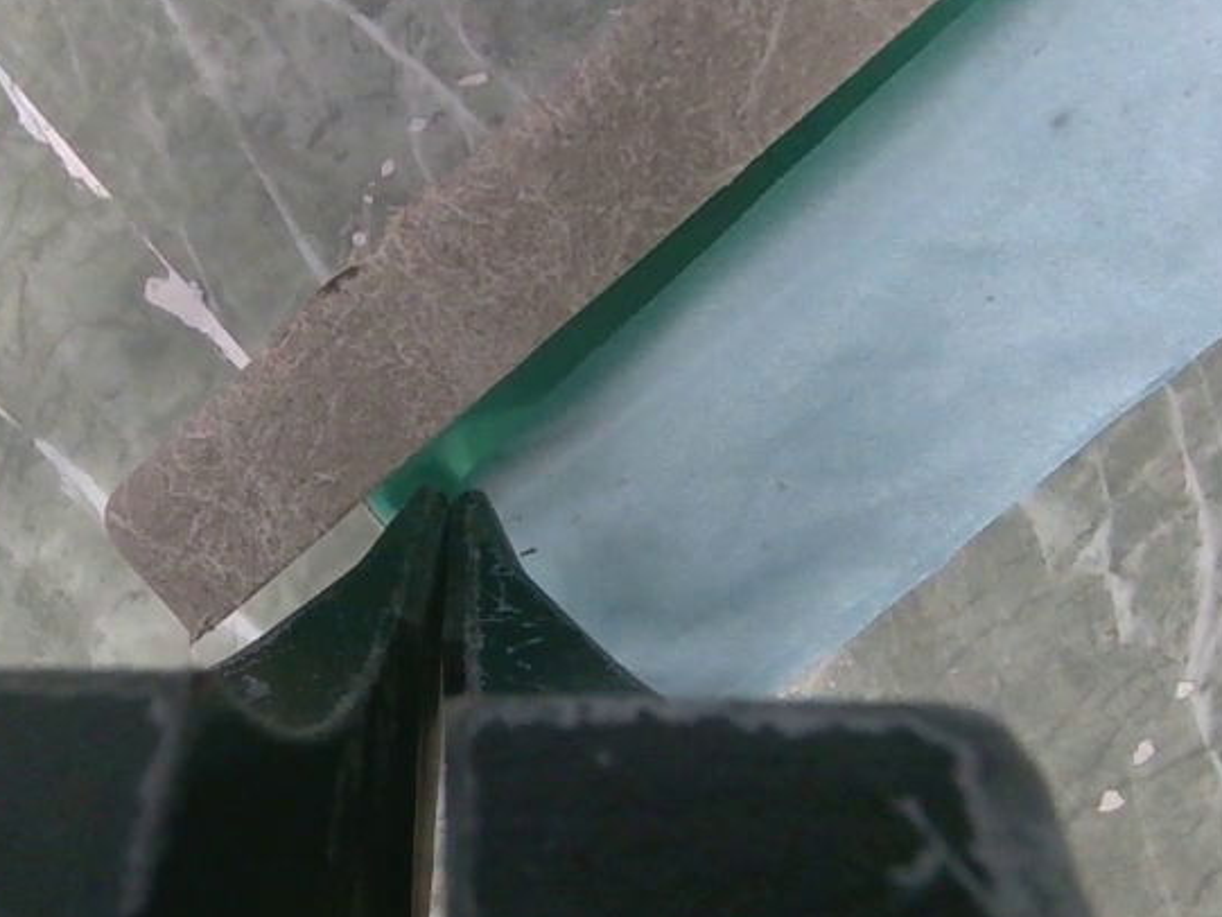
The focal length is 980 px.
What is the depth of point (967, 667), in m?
0.173
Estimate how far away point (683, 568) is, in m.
0.163
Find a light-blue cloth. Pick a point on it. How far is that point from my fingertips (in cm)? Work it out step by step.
Where the fingertips would meet: pixel (452, 504), depth ≈ 14.9 cm
Light-blue cloth: pixel (1116, 159), depth ≈ 14.2 cm
Ahead = object depth − fingertip depth = 14.2 − 14.9 = -0.7 cm
Right of the fingertips ≈ 9.8 cm
Down from the fingertips ≈ -5.1 cm
Total distance = √(ahead² + right² + down²) = √((-0.7)² + 9.8² + (-5.1)²) = 11.1 cm
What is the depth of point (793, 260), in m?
0.150
